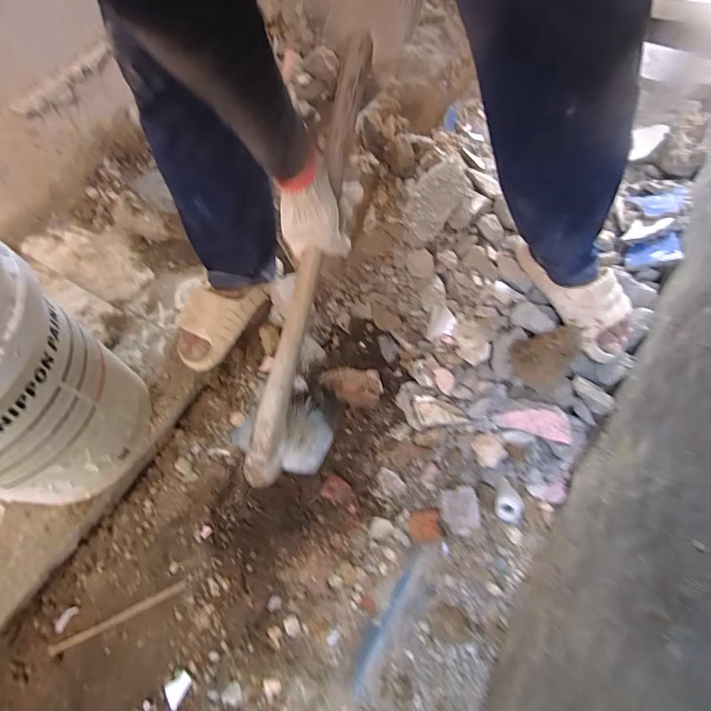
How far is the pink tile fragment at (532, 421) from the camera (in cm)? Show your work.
Edge pixels: (492, 417), (572, 435)
Physical size ~ 16.0 cm
Apparent size = sqrt((572 - 492)**2 + (435 - 417)**2) = 82 px
Focal length ~ 410 px
Depth = focal length * physical size / apparent size = 410 * 16.0 / 82 = 80.0 cm
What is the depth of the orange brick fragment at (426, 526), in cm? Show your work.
Edge pixels: (407, 529), (441, 529)
Physical size ~ 6.7 cm
Apparent size = 441 - 407 = 34 px
Depth = focal length * physical size / apparent size = 410 * 6.7 / 34 = 80.8 cm
